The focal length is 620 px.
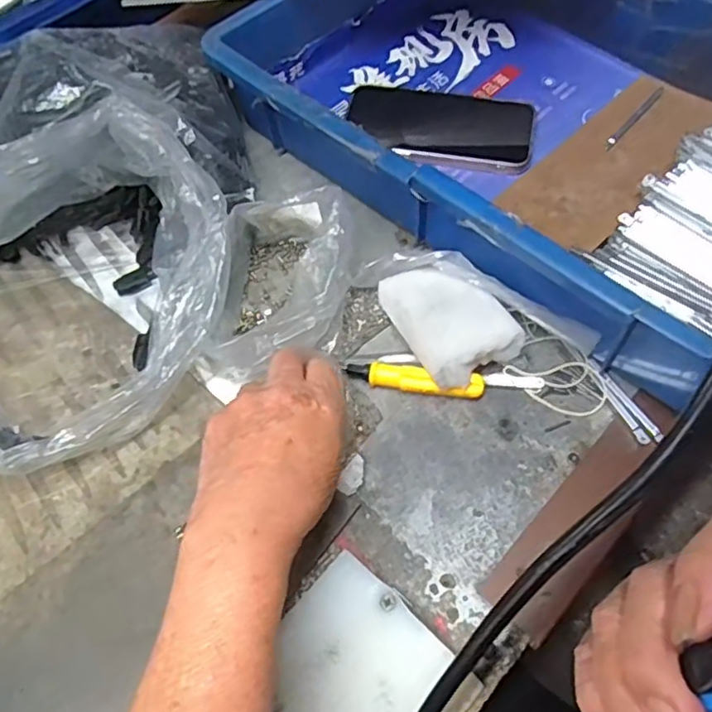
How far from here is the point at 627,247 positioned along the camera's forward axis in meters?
0.400

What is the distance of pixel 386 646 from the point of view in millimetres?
305

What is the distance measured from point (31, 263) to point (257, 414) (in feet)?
0.816

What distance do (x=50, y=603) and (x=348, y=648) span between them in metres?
0.161

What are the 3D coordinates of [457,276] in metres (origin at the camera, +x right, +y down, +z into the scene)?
(0.064, -0.050, 0.392)

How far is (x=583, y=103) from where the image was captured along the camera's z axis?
0.498 metres

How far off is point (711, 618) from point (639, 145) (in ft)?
1.308

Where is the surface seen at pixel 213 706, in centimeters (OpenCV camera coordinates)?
(-5.0, 12.2, 21.6)

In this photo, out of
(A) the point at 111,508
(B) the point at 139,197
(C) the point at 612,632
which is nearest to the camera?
(C) the point at 612,632

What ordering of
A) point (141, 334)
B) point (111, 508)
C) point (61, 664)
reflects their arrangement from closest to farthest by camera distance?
point (61, 664) → point (111, 508) → point (141, 334)

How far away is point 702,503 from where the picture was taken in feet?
3.154

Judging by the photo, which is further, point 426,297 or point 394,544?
point 426,297

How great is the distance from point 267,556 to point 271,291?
0.721 ft

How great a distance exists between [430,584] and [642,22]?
450mm

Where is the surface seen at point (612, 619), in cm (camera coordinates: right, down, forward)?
(7.9, 8.2, 19.2)

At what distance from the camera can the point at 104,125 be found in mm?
365

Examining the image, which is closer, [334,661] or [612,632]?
[612,632]

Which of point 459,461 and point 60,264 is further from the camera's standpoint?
point 60,264

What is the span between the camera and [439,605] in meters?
0.321

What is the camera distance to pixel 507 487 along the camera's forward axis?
0.351m

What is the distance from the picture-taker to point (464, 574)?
0.328 m

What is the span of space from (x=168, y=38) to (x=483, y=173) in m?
0.257

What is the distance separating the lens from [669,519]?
3.121ft
